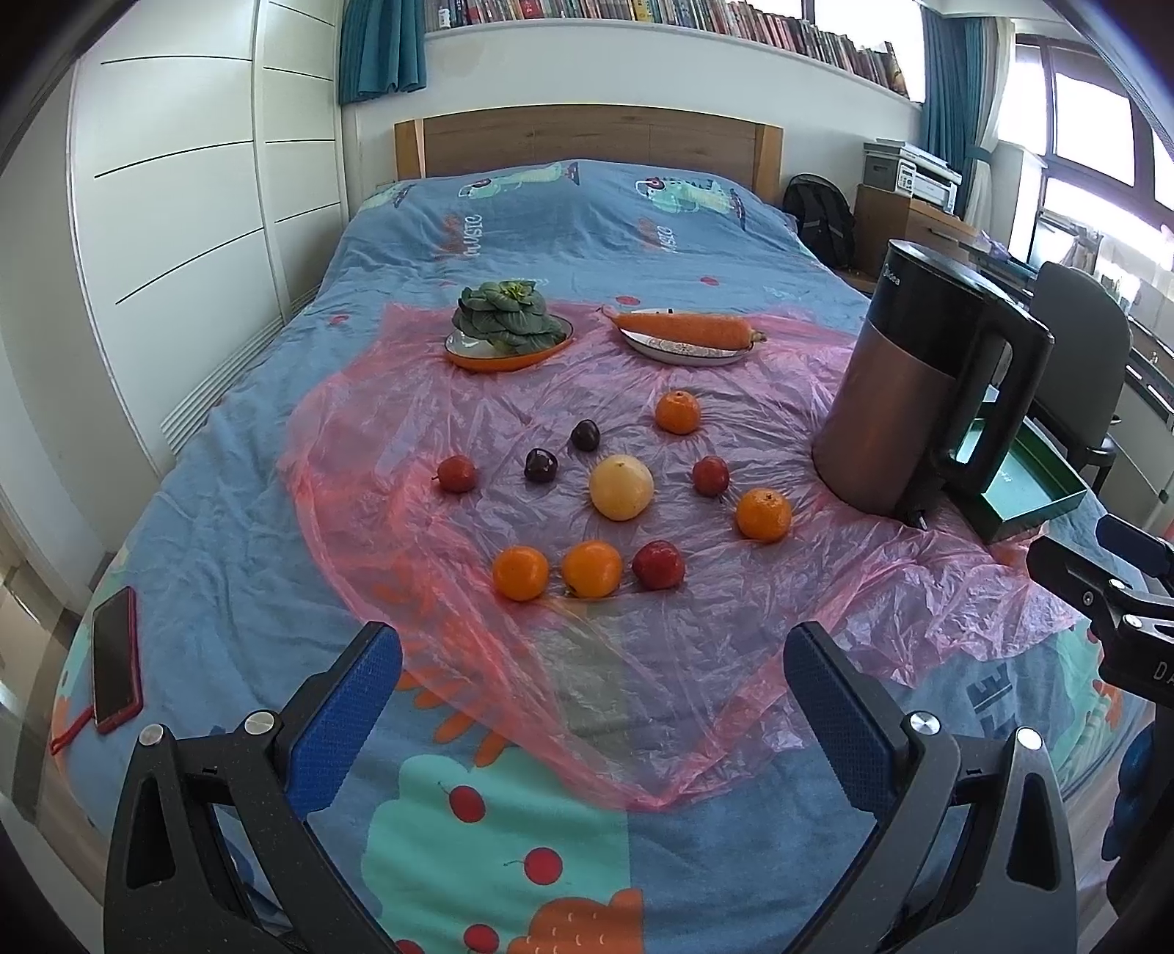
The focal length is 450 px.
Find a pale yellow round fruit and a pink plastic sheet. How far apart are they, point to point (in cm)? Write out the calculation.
Pale yellow round fruit: pixel (621, 485), depth ~ 34.1 cm
Pink plastic sheet: pixel (654, 700), depth ~ 23.9 cm
Offset in the image plane ~ 12.6 cm
Depth offset = 34.1 - 23.9 = 10.2 cm
Distance = sqrt(offset in the image plane**2 + depth offset**2) = sqrt(12.6**2 + 10.2**2) = 16.2 cm
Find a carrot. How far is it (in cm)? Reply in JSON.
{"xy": [727, 332], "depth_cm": 54.9}
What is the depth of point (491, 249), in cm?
101.3
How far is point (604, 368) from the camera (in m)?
0.512
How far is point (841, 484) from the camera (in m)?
0.374
